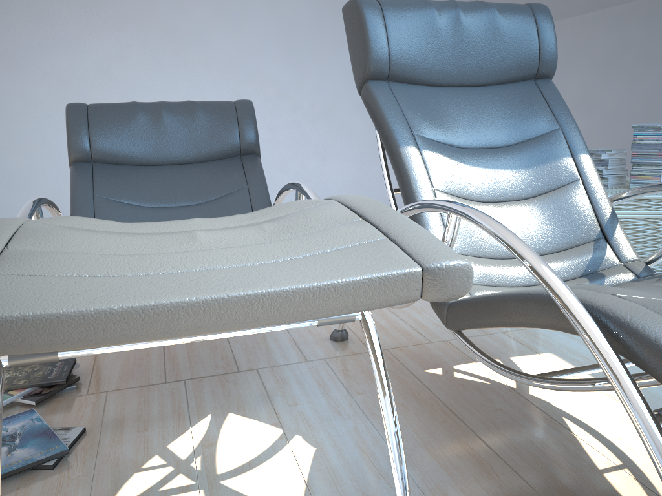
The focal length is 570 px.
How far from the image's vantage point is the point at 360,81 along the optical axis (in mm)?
1867

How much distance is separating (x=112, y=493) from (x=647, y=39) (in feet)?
11.9

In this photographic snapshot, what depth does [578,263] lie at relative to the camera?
5.53 feet

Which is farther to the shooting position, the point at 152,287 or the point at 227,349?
the point at 227,349

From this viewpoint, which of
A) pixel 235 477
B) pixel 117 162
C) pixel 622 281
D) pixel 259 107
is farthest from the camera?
pixel 259 107

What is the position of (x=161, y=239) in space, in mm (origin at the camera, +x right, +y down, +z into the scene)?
(-262, -14, 890)

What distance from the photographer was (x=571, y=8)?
152 inches

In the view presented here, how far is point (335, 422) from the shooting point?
166cm

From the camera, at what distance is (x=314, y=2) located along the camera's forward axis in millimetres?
4083

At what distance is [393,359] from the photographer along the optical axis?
209 cm

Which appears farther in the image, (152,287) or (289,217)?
(289,217)

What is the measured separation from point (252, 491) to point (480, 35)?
158 cm

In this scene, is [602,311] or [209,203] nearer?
[602,311]

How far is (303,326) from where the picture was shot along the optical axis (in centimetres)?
128

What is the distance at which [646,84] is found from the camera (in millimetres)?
3430

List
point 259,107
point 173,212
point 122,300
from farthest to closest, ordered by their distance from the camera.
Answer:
point 259,107 → point 173,212 → point 122,300

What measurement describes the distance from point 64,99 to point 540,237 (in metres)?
3.25

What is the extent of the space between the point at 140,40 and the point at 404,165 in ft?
9.28

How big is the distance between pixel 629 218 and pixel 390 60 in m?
1.34

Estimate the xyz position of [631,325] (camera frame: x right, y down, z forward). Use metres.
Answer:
(0.46, 0.12, 0.89)

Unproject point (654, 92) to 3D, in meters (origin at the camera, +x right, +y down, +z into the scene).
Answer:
(1.91, -0.92, 3.38)

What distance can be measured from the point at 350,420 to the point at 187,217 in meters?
0.90

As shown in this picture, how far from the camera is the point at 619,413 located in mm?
1669
